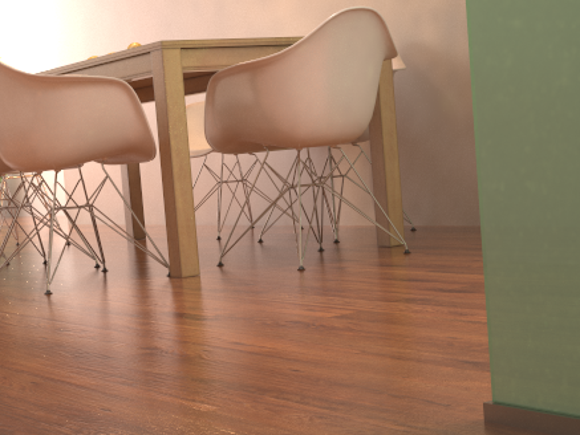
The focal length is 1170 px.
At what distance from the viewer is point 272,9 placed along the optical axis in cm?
629

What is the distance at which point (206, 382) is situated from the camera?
6.95 ft

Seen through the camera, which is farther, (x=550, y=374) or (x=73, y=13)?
(x=73, y=13)

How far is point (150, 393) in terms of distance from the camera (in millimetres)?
2054

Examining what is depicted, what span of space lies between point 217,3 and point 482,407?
518 centimetres

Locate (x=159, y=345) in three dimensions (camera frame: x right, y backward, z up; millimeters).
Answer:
(-288, -2579, -284)

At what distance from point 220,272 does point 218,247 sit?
3.73ft

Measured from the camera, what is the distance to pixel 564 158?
1.56 meters

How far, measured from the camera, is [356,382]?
2030 mm

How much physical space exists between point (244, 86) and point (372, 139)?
28.1 inches

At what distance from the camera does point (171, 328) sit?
9.29 ft

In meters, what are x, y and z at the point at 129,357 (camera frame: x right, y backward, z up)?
(-0.34, -2.45, -0.30)

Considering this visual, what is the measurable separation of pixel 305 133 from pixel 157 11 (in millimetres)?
3409

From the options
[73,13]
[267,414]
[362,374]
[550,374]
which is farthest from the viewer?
[73,13]

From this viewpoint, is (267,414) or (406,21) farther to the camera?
(406,21)

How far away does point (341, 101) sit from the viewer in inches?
160

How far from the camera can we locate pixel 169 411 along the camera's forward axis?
1.89 m

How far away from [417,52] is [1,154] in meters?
2.21

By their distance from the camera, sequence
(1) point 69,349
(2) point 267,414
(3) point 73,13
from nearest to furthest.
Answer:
1. (2) point 267,414
2. (1) point 69,349
3. (3) point 73,13

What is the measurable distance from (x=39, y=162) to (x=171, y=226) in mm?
504

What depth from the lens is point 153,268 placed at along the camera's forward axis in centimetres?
445

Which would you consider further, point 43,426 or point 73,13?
point 73,13

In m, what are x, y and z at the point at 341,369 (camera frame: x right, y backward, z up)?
(0.09, -2.16, -0.28)
